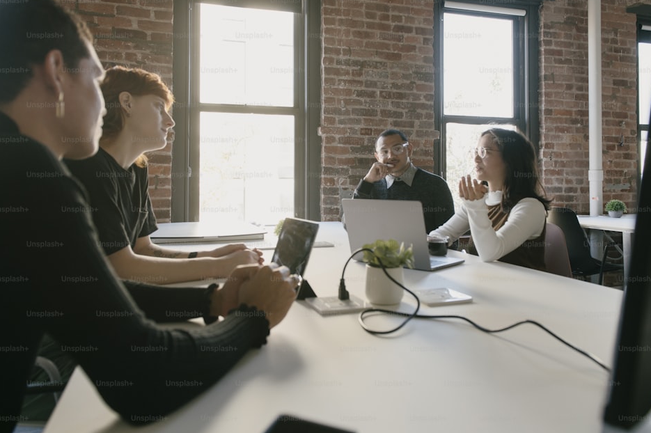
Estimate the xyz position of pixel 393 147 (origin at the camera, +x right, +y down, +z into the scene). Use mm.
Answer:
(481, -488, 3203)

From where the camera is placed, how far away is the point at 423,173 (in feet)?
10.8

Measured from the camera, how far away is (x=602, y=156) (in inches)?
171

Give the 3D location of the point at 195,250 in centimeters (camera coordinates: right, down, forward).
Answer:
(-60, 16, 211)

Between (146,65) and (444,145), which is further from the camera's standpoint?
(444,145)

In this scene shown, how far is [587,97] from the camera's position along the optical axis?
14.4ft

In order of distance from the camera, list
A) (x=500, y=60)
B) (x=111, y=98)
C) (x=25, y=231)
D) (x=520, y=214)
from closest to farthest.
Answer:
1. (x=25, y=231)
2. (x=111, y=98)
3. (x=520, y=214)
4. (x=500, y=60)

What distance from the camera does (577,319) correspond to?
42.4 inches

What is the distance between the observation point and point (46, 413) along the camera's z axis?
128 cm

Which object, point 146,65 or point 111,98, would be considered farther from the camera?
point 146,65

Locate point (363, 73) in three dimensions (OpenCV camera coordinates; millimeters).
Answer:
(317, -1208, 3848)

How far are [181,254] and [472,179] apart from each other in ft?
4.19

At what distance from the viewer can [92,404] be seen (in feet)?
2.28

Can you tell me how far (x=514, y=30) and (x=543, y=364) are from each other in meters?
4.38

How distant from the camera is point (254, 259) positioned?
157cm

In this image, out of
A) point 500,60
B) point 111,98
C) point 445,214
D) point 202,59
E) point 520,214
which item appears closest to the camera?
point 111,98

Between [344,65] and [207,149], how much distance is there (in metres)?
1.34

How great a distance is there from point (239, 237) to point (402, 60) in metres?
2.36

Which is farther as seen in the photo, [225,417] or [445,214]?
[445,214]

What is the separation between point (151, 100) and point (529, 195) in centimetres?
175

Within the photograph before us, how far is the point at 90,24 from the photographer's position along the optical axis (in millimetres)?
3307

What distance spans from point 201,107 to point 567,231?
2.90 metres

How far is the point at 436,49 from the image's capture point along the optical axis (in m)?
4.13
